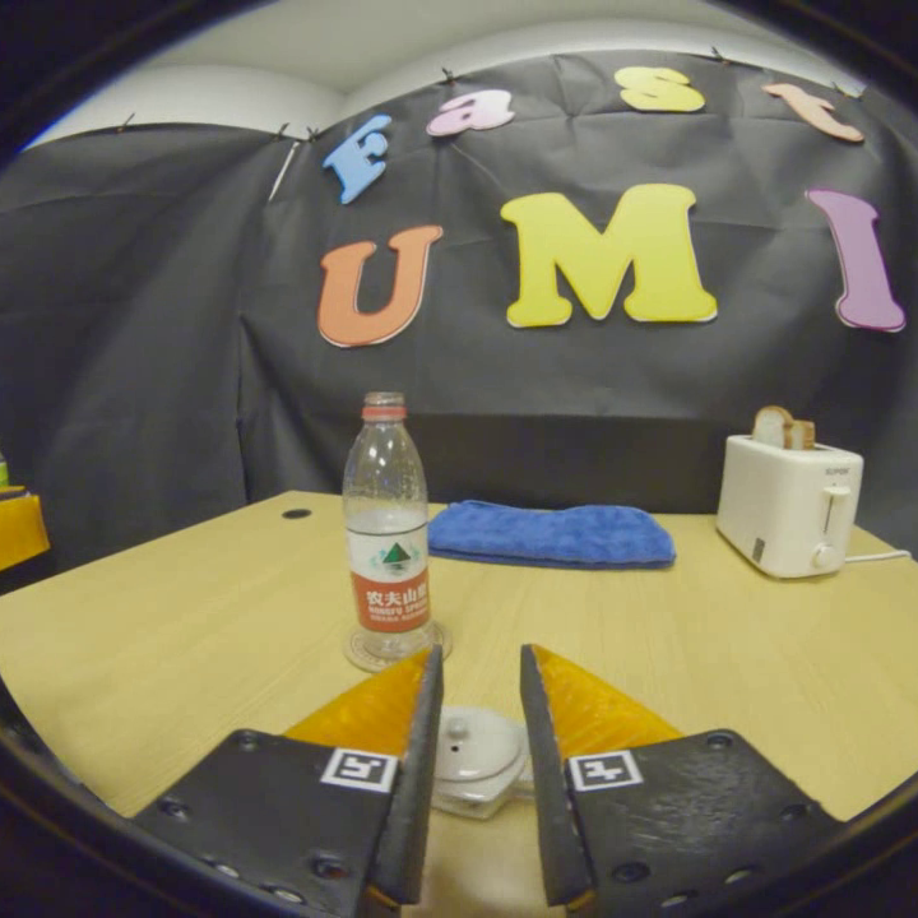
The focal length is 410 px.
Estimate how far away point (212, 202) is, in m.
0.804
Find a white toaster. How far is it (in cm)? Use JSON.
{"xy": [786, 511], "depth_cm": 35.0}
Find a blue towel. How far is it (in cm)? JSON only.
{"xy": [588, 537], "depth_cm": 50.0}
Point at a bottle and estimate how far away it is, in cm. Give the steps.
Position in the image: (384, 482)
Edges: (346, 532), (427, 527)
Apparent size = √((427 − 346)² + (532 − 527)²) = 81 px
Real size ≈ 5.7 cm
Depth = focal length × real size ÷ apparent size = 410 × 5.7 ÷ 81 = 28.9 cm
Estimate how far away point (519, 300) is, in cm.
66.7
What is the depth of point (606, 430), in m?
0.624
